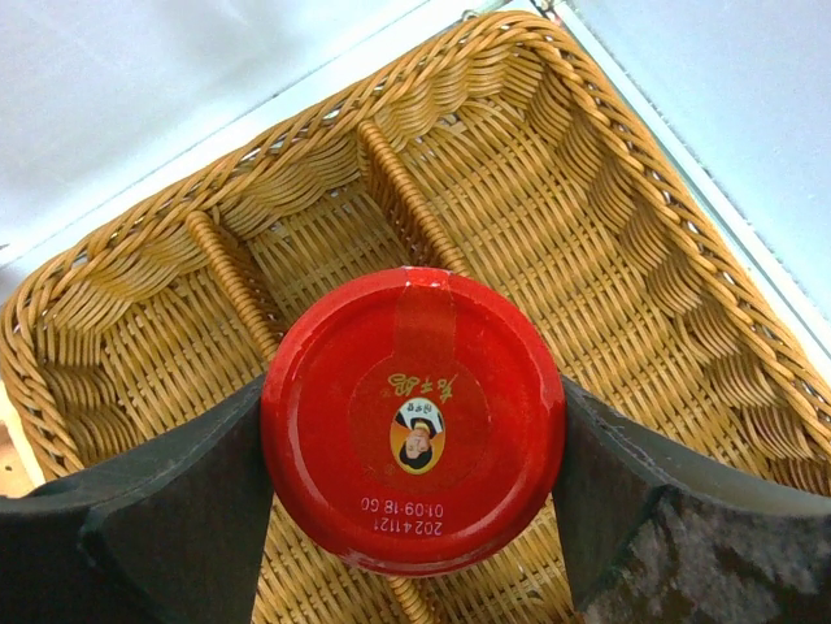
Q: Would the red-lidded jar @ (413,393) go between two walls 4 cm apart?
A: no
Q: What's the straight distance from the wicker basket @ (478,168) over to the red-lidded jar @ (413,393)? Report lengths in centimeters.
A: 21.4 cm
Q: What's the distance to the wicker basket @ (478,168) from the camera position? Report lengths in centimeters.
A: 30.7 cm
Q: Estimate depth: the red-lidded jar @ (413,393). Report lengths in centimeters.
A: 11.9 cm
